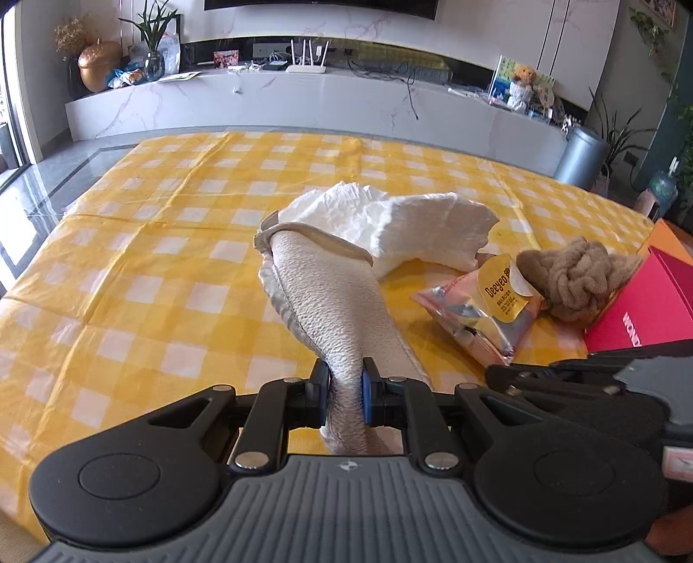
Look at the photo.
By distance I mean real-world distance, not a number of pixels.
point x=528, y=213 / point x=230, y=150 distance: 425 millimeters.
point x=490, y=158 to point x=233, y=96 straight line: 1392 millimeters.
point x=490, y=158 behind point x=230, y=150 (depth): 1131 millimeters.
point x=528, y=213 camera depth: 383 millimeters.
